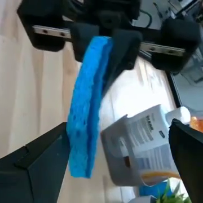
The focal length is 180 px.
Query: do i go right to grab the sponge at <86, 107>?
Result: No
